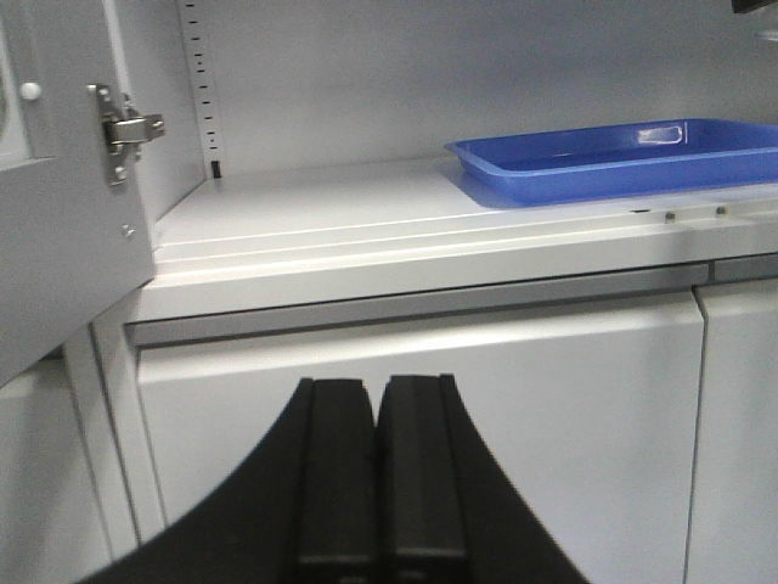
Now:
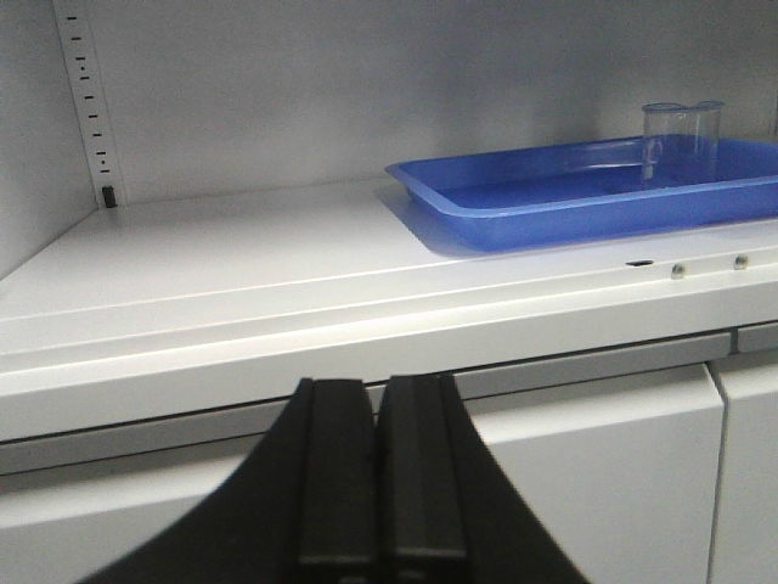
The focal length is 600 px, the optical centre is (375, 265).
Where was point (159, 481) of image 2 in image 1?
[281, 353]
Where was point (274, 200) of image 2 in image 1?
[350, 173]
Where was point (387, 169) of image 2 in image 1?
[445, 147]
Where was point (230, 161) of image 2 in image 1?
[313, 141]
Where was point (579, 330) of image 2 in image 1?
[586, 256]
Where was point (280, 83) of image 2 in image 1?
[356, 75]
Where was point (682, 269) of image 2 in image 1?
[673, 216]
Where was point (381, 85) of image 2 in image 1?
[442, 76]
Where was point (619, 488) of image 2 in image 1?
[618, 383]
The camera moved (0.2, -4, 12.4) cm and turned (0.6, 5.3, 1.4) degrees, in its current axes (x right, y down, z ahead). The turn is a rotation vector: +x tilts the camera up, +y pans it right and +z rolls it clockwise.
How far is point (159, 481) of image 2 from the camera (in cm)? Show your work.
Same point in image 1: (281, 353)
Lens distortion: small
Without the rotation = (281, 353) rotated by (-0.6, -5.3, -1.4) degrees = (225, 364)
Disparity in y = 364 − 481 = -117 px
Pixels from centre = 364 − 265 = 99 px
Depth = (focal length × move down − pixels from centre × move ahead) ÷ disparity = (600 × (-4) − 99 × 12.4) ÷ (-117) = (-2400 − 1227.6) ÷ (-117) = -3627.6 ÷ (-117) = 31.0 cm
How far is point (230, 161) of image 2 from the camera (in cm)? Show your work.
Same point in image 1: (313, 141)
Lens distortion: small
Without the rotation = (313, 141) rotated by (-0.6, -5.3, -1.4) degrees = (253, 148)
Disparity in x = 253 − 230 = 23 px
Pixels from centre = 253 − 375 = -122 px
Depth = (focal length × move right − pixels from centre × move ahead) ÷ disparity = (600 × 0.2 − (-122) × 12.4) ÷ 23 = (120 − (-1512.8)) ÷ 23 = 1632.8 ÷ 23 = 71.0 cm
